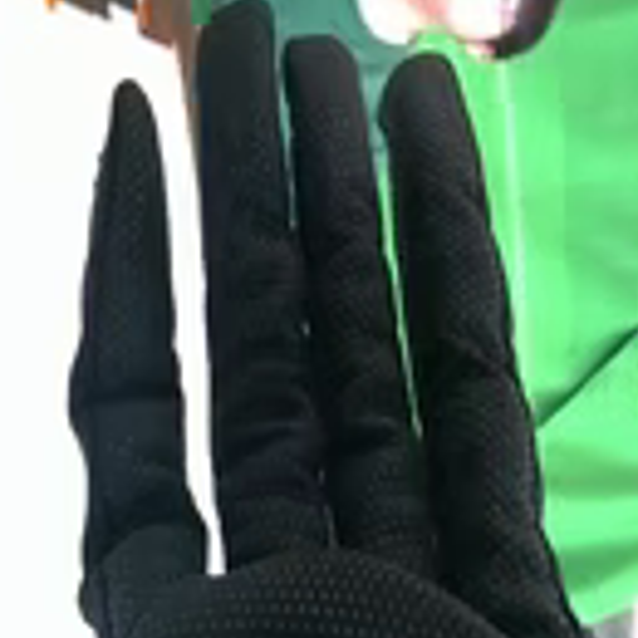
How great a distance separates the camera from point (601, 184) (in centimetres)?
98.4

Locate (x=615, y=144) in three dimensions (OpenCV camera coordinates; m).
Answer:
(0.531, -0.175, 0.973)

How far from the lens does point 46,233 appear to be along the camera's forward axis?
23.5cm

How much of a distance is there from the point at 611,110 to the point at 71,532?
998 mm

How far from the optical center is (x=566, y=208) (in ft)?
3.267

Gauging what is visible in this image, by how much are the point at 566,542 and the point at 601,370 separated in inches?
8.09

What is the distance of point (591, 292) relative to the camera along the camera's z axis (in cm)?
100.6

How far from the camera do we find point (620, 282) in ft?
3.270

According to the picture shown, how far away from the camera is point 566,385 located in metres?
1.037

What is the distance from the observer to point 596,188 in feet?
3.233

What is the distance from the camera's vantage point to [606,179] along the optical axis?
982 millimetres

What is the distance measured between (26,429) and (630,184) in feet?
3.387

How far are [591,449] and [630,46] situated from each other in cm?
41.9

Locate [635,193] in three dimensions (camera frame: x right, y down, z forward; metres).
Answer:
(0.570, -0.127, 0.979)

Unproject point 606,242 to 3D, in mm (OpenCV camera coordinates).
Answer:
(523, -78, 993)

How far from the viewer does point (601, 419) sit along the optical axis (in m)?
1.040

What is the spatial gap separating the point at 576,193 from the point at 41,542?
0.981 metres

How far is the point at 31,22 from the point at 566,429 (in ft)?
3.341
